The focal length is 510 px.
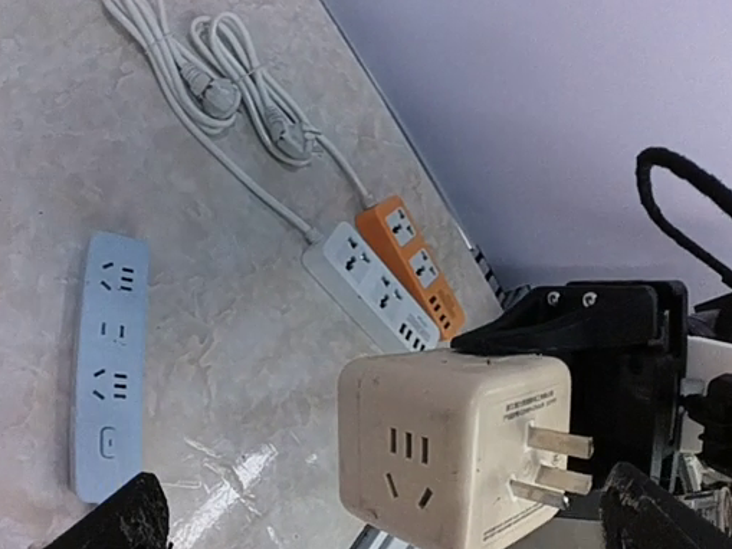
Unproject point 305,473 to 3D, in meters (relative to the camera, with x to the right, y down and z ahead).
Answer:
(-0.050, 0.164, 0.396)

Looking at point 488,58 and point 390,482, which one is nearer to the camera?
point 390,482

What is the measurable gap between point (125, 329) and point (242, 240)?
141 millimetres

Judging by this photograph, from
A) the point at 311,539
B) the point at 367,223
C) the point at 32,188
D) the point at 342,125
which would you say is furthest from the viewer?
the point at 342,125

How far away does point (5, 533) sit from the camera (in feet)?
0.748

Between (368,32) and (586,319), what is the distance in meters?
0.592

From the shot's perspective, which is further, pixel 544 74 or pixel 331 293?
pixel 544 74

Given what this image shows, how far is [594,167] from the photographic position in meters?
0.583

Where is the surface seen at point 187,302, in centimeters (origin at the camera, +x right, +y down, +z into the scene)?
(-13.4, 2.2, 36.7)

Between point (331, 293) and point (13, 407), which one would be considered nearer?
point (13, 407)

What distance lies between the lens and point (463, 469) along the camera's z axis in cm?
12.2

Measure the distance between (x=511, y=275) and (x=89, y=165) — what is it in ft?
1.906

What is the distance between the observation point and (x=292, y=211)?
462 mm

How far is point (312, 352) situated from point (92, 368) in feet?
0.651

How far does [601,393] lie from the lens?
20.5cm

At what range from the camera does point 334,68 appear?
22.13 inches

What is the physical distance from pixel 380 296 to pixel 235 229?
146mm

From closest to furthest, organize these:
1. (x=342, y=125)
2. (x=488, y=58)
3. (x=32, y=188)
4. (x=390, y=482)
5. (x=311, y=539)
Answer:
(x=390, y=482) < (x=32, y=188) < (x=311, y=539) < (x=342, y=125) < (x=488, y=58)

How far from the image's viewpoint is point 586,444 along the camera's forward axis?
13.8 centimetres

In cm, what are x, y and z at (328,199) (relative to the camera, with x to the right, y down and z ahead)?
(-3.7, -7.5, 49.9)

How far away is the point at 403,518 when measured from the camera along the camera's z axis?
0.454 feet

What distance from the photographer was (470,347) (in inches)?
6.84

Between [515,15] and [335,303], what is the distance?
0.404 metres
